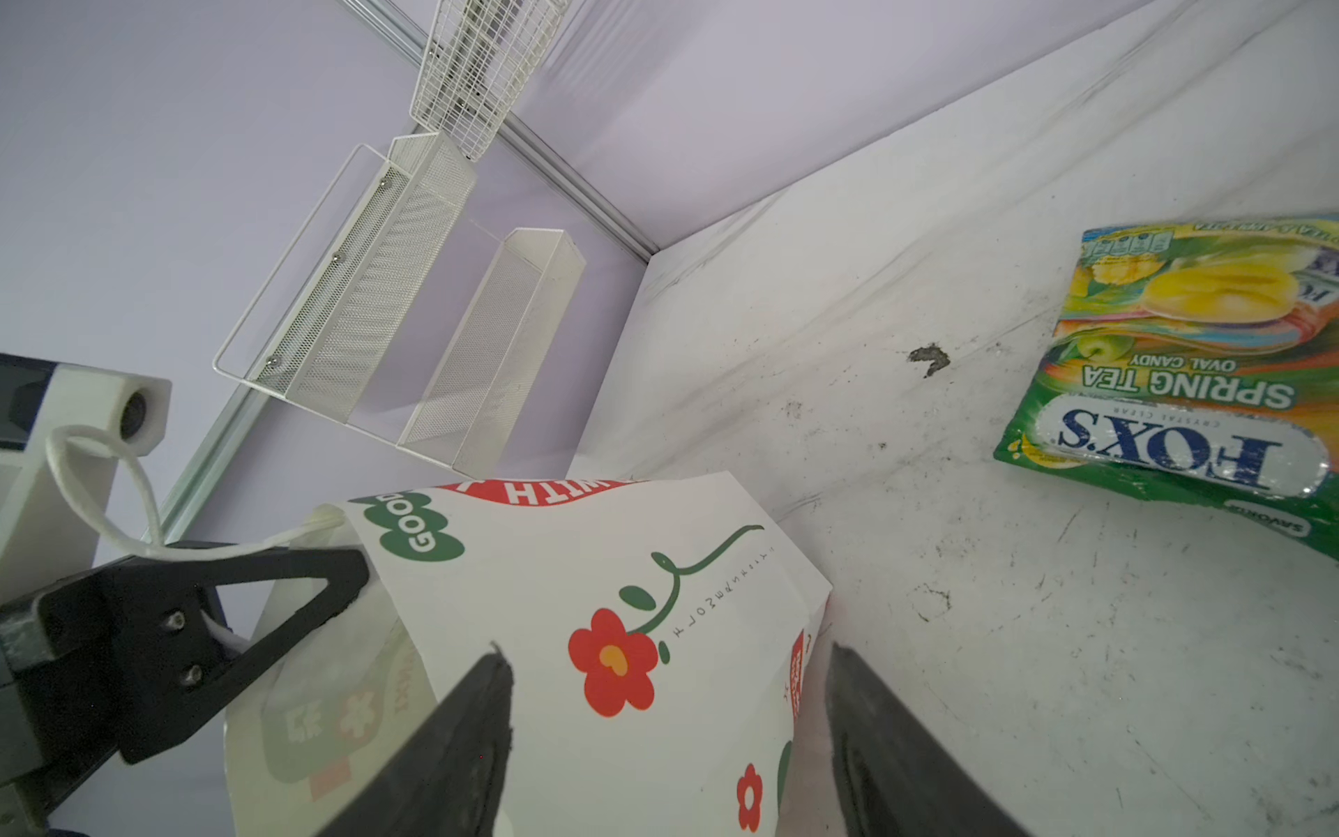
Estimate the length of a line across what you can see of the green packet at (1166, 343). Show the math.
True size ≈ 14.7 cm
Edges: (1166, 224), (1166, 500)
Size in the image = 500 - 224 = 276 px
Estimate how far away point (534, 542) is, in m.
0.22
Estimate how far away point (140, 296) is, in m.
0.50
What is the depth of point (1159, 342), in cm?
23.7
